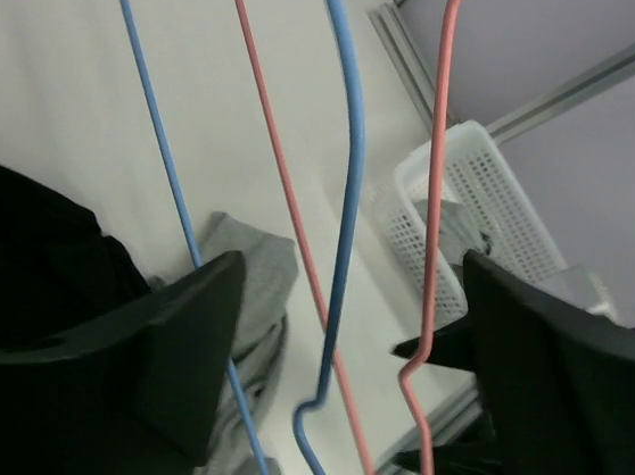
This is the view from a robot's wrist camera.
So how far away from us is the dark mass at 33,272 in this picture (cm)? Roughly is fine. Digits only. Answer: 32
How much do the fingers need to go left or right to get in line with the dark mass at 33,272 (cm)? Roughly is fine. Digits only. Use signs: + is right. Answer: -23
